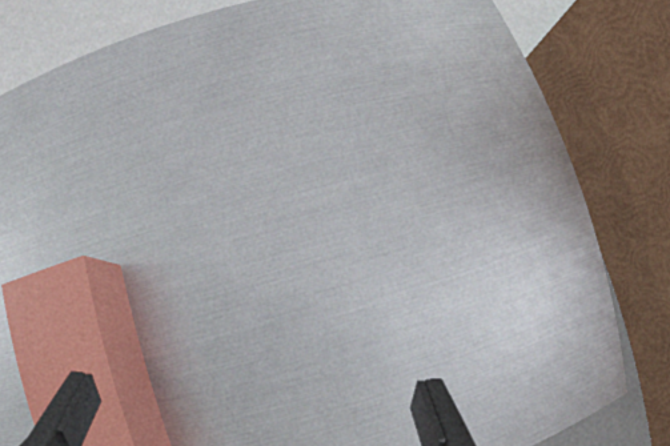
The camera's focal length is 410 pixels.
Prompt: What's the sideways correction so the jaws line up with the block at <128, 433> (cm)? Use signs: + is right.
Response: -7.1

Prompt: how much further does the gripper need to advance to be level with the block at <128, 433>
[cm]
Response: 4.5

Prompt: Nearest to the fingers out of the spot at <257, 39> and the spot at <121, 325>?
Response: spot at <121, 325>

Prompt: In the gripper's frame of reference, is the block at <128, 433> up or down from the jaws' axis, and how much (cm)? Use signs: + is up.
Response: -7.5

